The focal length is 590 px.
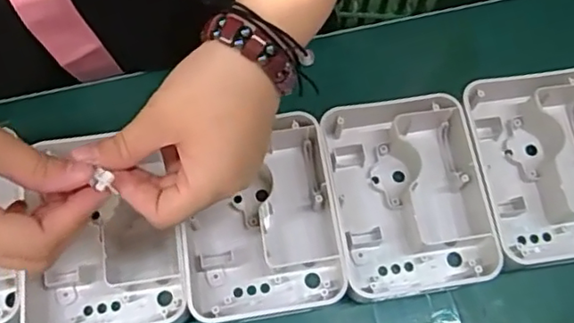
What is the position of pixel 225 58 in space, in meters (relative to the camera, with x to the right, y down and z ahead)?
(-0.029, -0.048, 0.275)

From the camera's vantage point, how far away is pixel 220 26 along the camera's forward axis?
0.277 m

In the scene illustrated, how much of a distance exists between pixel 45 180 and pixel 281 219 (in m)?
0.176

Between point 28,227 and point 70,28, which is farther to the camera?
point 70,28

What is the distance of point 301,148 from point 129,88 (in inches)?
5.53

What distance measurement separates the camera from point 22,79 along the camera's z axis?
43.1 cm

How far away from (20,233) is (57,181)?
3.0 centimetres

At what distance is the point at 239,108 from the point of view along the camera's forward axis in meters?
0.281

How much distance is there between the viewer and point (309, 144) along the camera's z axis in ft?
1.337

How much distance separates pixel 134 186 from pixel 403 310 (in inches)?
7.90

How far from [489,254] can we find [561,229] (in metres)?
0.054

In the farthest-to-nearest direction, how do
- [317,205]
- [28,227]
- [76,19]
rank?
[317,205]
[76,19]
[28,227]

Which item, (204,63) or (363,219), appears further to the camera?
(363,219)

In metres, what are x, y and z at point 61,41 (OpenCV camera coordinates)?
(-0.145, -0.077, 0.378)

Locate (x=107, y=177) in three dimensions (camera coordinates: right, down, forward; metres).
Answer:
(-0.087, 0.007, 0.286)

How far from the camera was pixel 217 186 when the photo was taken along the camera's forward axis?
0.286 m

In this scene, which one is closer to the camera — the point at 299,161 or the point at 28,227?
the point at 28,227

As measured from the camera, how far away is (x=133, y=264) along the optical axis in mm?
397

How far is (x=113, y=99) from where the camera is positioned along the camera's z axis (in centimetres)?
44.3

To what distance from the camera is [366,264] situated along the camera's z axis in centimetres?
39.7

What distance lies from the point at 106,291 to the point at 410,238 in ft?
0.680

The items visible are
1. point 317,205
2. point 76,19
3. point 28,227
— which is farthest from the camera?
point 317,205

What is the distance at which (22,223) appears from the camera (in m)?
0.265
